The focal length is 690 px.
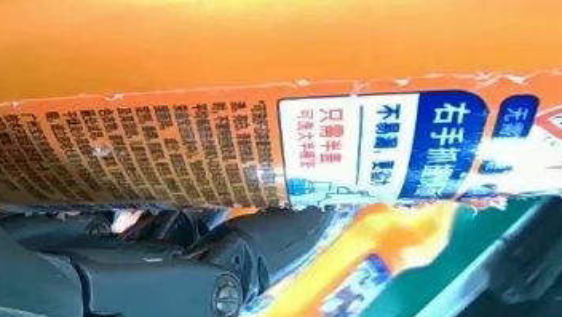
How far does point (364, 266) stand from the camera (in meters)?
0.453

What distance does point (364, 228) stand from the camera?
0.439m

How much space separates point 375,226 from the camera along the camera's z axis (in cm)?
44.3

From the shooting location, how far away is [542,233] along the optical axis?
2.662ft

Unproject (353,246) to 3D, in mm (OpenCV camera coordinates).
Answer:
(42, 53, 440)

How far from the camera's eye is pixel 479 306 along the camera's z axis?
0.923 meters

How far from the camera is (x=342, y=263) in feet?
1.448

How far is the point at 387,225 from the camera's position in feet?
1.465

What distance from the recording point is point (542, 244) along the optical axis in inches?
31.77

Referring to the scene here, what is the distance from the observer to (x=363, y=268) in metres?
0.452
